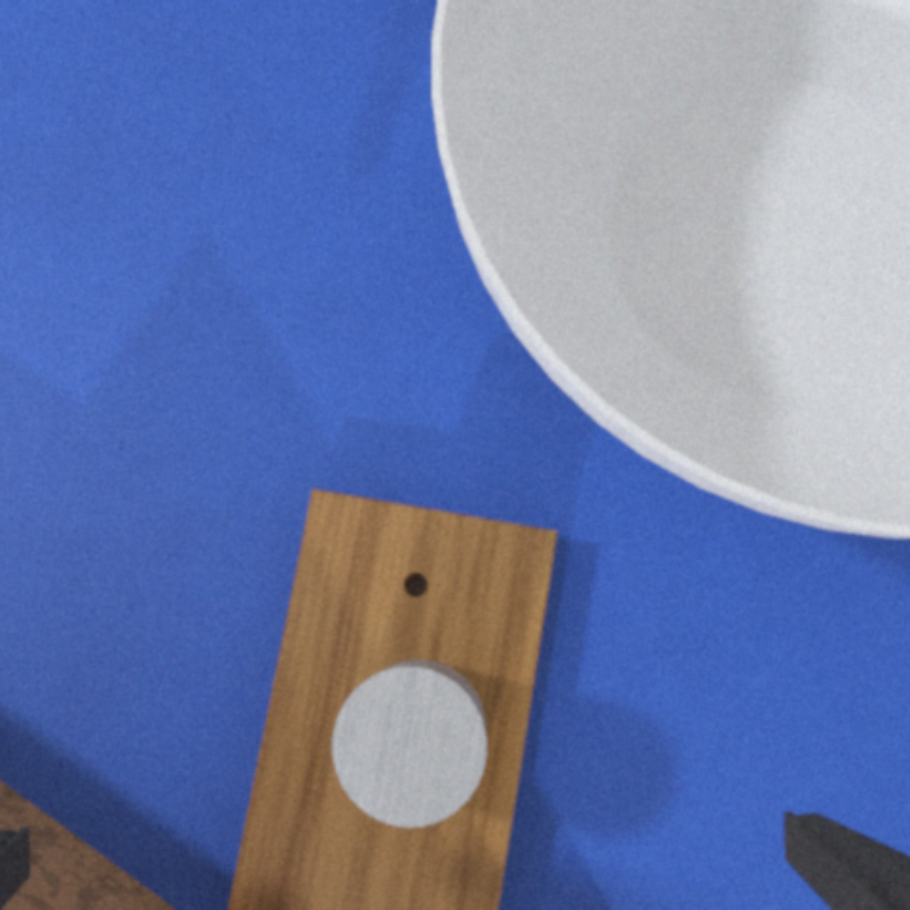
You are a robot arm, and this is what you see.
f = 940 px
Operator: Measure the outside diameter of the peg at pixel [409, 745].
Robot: 1.0 inches
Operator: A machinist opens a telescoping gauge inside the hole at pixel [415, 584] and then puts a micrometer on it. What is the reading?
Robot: 0.2 inches
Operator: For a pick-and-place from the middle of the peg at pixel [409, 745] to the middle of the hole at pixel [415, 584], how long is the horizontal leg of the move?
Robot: 1.1 inches
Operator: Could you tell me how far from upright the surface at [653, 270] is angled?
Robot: 90 deg
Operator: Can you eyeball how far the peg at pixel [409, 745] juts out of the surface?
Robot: 1.1 inches
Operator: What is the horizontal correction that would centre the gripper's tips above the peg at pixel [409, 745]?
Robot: 0.4 inches
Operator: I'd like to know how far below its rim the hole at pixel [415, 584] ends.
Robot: 0.3 inches
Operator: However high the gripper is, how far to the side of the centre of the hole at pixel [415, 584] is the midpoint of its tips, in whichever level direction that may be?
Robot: 1.4 inches
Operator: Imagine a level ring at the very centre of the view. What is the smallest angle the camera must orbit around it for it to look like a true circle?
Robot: 10 deg
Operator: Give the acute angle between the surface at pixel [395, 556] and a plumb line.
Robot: 90 deg
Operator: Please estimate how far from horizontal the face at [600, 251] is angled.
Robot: 46 deg
